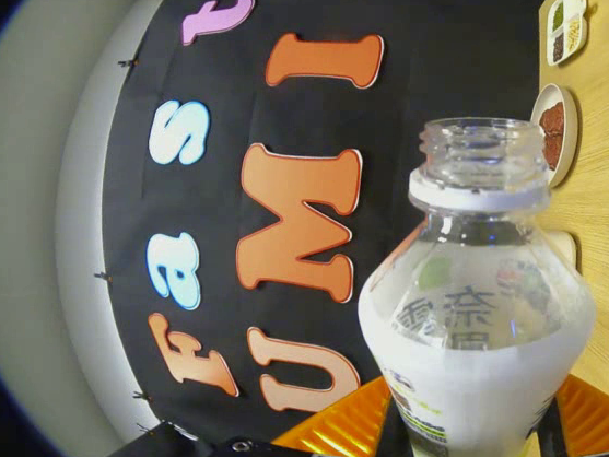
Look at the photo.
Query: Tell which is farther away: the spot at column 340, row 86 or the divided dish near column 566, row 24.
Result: The spot at column 340, row 86.
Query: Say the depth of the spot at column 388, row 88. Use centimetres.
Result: Approximately 75.9 centimetres.
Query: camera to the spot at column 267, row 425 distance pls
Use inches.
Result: Approximately 36.5 inches.
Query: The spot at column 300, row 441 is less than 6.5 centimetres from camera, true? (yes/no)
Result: No.
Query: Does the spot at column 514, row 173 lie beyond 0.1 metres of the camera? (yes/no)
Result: No.
